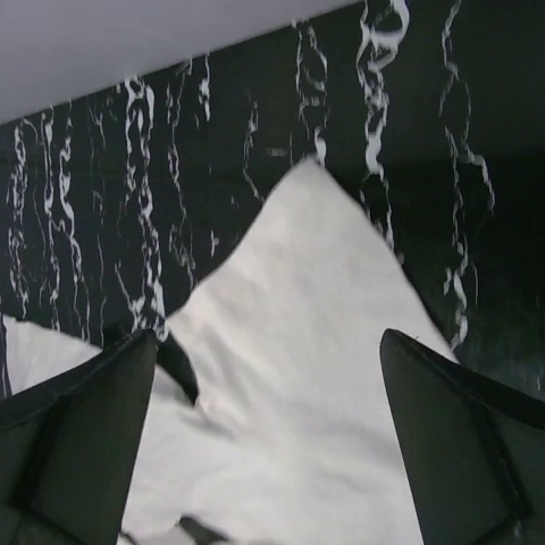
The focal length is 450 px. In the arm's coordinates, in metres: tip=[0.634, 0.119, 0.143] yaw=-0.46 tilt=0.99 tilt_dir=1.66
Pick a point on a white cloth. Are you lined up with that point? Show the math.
White cloth: at (284, 457)
Where the gripper would land if it went straight down: (396, 301)
Gap right in the picture ≈ -0.080 m
Gap up in the picture ≈ -0.112 m
Picture right, in the arm's axes = (cos(yaw), sin(yaw)) = (cos(-0.46), sin(-0.46)) = (0.896, -0.444)
Picture up, in the arm's axes = (-sin(yaw), cos(yaw)) = (0.444, 0.896)
Move = gap right * picture right + gap up * picture up = -0.080 * (0.896, -0.444) + (-0.112) * (0.444, 0.896) = (-0.121, -0.065) m
Goal = tip + move = (0.634, 0.119) + (-0.121, -0.065) = (0.513, 0.054) m
Length of the move = sqrt((-0.121)^2 + (-0.065)^2) = 0.137 m
Lined up (within 0.02 m)? 0.137 >= 0.02, so no
